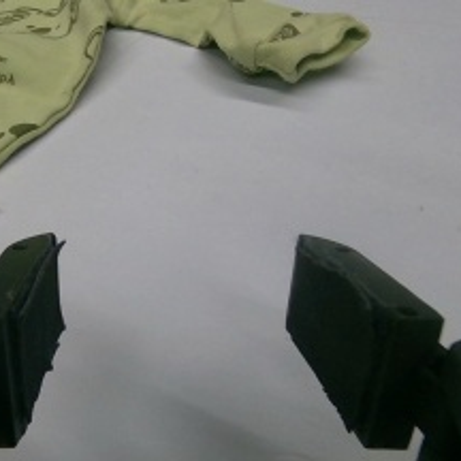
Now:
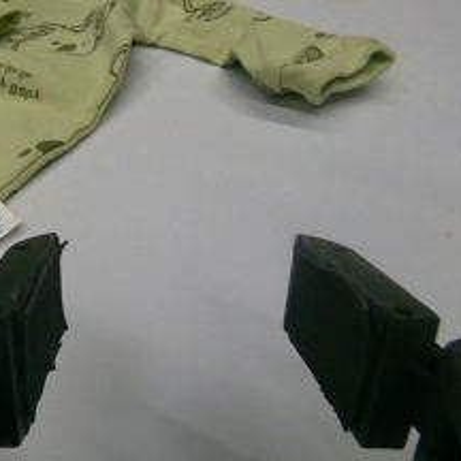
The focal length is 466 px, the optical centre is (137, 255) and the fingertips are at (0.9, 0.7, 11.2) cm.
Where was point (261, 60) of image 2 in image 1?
[236, 39]
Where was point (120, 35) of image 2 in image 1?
[95, 17]
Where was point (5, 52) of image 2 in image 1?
out of view
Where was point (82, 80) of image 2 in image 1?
[56, 63]
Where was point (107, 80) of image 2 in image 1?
[82, 62]
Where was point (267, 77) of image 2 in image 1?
[242, 56]
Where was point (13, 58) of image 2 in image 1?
out of view
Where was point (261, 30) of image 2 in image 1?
[237, 11]
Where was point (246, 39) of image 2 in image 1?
[222, 19]
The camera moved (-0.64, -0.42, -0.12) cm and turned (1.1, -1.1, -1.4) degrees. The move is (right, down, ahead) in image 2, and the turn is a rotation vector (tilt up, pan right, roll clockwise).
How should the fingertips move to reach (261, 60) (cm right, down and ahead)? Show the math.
In image 1: (236, 39)
Lens distortion: small
Corrected for the turn = (236, 39) rotated by (-1.1, 1.1, 1.4) degrees = (250, 51)
Disparity in x = 250 − 261 = -11 px
Pixels from centre = 250 − 137 = 113 px
Depth = (focal length × move right − pixels from centre × move ahead) / disparity = (466 × (-0.64) − 113 × (-0.12)) / (-11) = (-298.24 − (-13.56)) / (-11) = -284.68 / (-11) = 25.9 cm
Right of the camera = (x − centre x) × depth / focal length = (261 − 137) × 25.9 / 466 = 6.9 cm
Down from the camera = (y − centre y) × depth / focal length = (60 − 255) × 25.9 / 466 = -10.8 cm
From the fingertips = (right, down, depth) − fingertips = (6.9, -10.8, 25.9) − (0.9, 0.7, 11.2) = (6.0, -11.5, 14.7) cm
Between the fingers? no
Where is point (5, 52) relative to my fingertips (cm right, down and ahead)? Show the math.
In image 1: out of view, so can't triangulate
Depth by eye ≈ 27.6 cm
Right of the camera ≈ -7.9 cm
Down from the camera ≈ -12.2 cm
From the fingertips = (right, down, depth) − fingertips = (-7.9, -12.2, 27.6) − (0.9, 0.7, 11.2) = (-8.8, -12.9, 16.4) cm
Between the fingers? no
